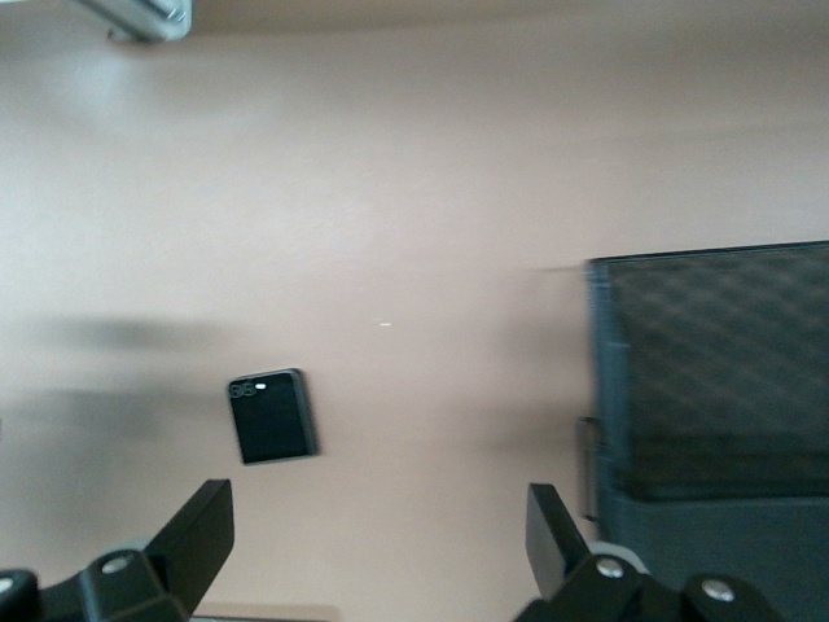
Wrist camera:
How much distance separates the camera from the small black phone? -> Maybe 0.471m.
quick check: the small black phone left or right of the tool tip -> Left for the small black phone.
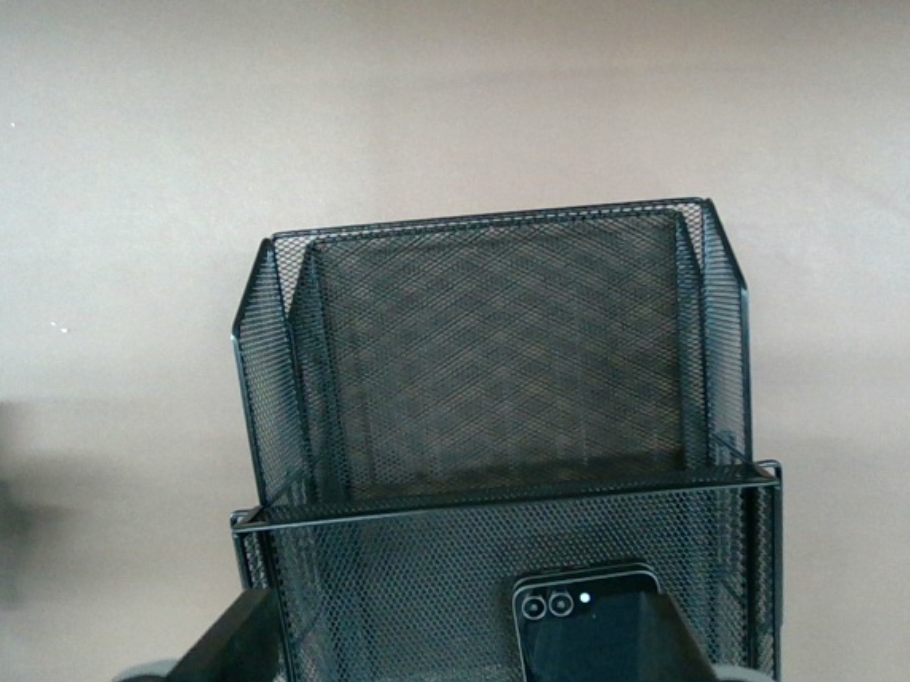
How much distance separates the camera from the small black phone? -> Maybe 0.296m.
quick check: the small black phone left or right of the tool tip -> Right for the small black phone.
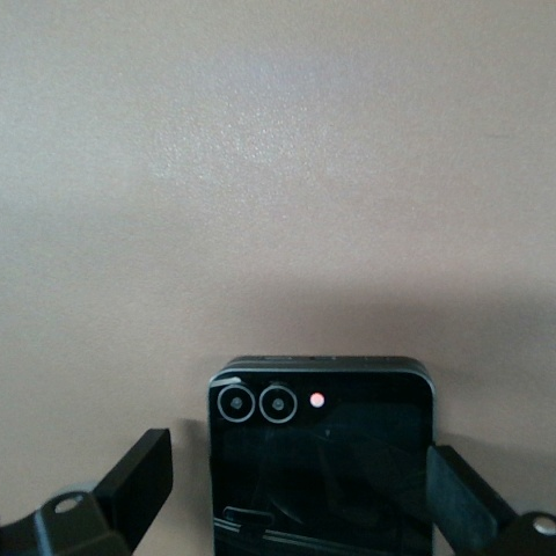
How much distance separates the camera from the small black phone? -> Maybe 0.139m.
